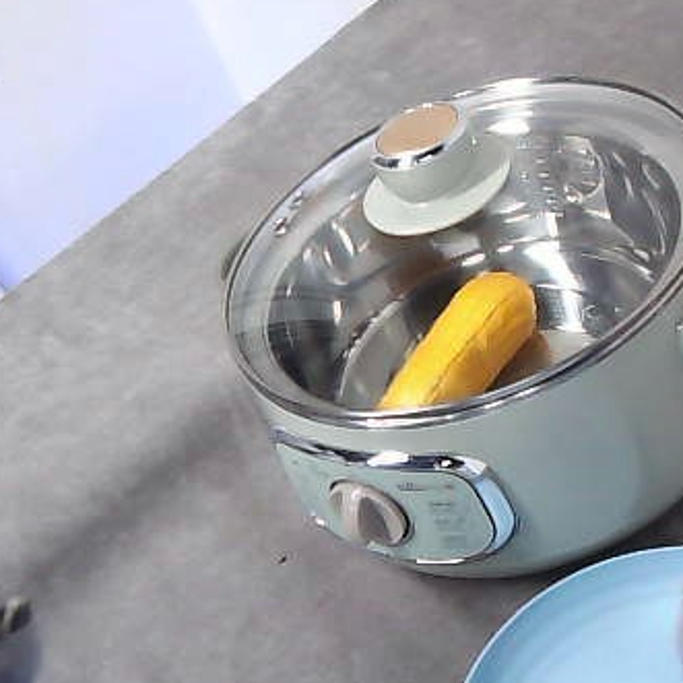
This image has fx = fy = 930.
Query: Distance, please: fingertips to the corn at (461, 339). Give it in inches. No need to be exact. Return JSON.
Result: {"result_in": 14}
